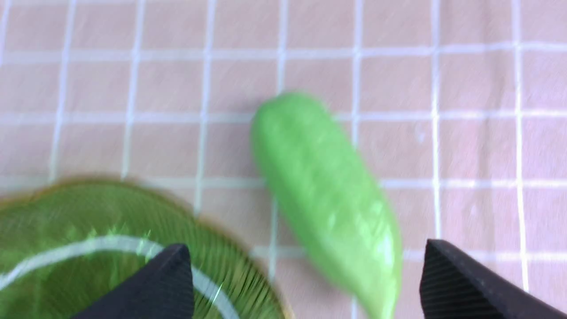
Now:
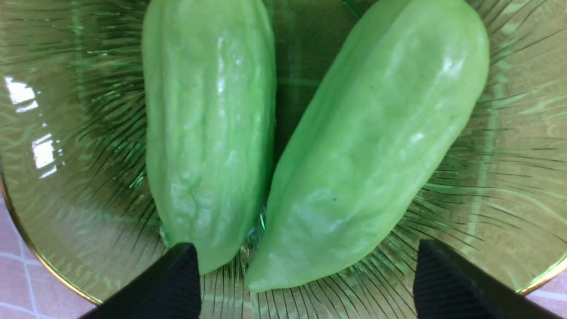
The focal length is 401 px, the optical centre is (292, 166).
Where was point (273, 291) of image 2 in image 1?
out of view
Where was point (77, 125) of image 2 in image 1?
out of view
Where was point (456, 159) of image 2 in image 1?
out of view
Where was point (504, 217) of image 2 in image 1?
out of view
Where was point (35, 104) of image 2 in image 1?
out of view
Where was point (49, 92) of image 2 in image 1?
out of view
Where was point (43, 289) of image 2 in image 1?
out of view
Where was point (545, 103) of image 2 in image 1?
out of view
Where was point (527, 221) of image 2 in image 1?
out of view
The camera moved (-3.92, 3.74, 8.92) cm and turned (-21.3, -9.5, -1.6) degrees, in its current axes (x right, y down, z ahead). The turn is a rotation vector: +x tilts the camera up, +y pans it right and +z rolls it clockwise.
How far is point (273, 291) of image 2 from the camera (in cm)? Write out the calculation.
Match in image 1: out of view, so can't triangulate
Depth ≈ 20.5 cm
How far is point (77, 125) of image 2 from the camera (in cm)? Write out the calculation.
Match in image 1: out of view, so can't triangulate
Depth ≈ 19.5 cm
